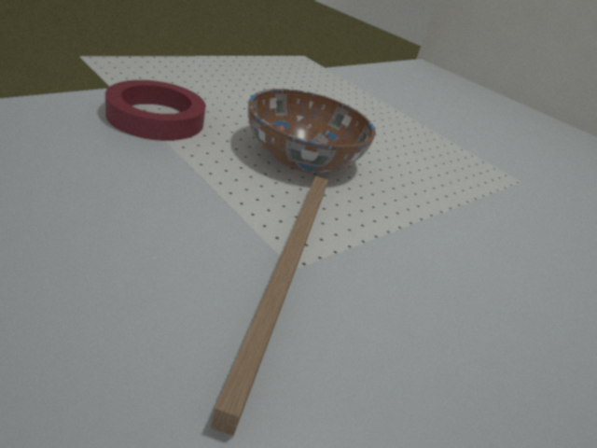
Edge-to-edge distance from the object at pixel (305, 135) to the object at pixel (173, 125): 0.051 m
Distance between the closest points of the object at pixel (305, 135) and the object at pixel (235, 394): 0.013 m
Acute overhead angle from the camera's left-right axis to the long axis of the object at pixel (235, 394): 77°
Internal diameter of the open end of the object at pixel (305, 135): 0.137 m
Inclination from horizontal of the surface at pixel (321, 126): 49°
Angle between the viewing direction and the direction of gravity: 56°
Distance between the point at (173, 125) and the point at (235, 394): 0.326 m
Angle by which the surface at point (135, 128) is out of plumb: 0°
